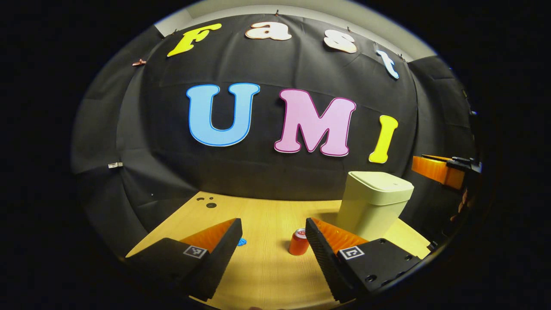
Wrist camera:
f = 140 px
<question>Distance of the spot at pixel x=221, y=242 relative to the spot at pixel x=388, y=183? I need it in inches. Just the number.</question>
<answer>15.9</answer>
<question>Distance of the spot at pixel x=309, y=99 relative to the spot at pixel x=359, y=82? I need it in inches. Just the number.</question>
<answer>11.6</answer>
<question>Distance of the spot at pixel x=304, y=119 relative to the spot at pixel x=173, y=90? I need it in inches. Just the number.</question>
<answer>26.2</answer>
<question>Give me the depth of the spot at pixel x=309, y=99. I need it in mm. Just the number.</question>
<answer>524</answer>
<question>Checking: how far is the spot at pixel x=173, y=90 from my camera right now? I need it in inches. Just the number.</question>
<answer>18.2</answer>
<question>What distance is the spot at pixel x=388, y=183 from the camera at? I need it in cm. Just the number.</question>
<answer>27.9</answer>
